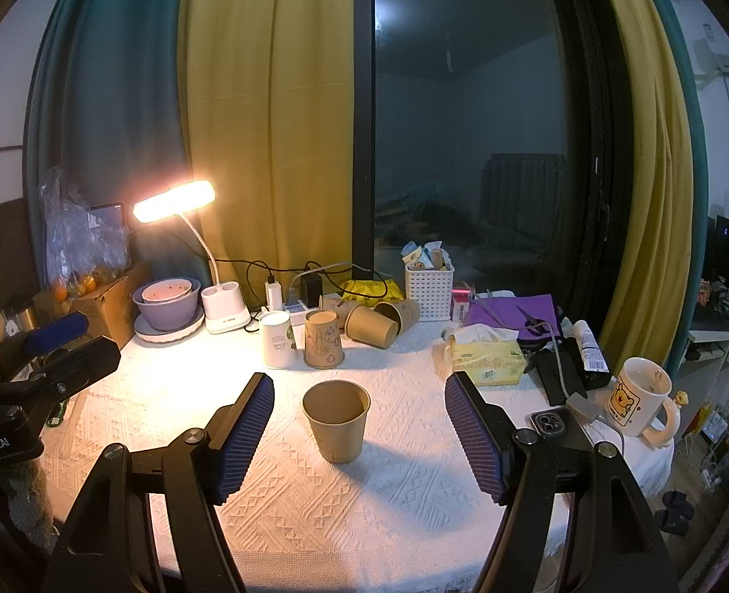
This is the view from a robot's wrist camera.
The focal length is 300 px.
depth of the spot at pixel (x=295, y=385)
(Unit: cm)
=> 45.1 cm.
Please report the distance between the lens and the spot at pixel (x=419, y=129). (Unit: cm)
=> 67.6 cm.
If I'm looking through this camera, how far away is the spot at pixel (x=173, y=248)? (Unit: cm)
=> 60.5 cm.
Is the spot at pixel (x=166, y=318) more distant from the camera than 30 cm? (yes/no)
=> Yes.
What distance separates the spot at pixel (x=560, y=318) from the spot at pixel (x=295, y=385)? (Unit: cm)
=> 53.1 cm.
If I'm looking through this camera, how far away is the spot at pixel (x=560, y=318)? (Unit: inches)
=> 20.8 in.
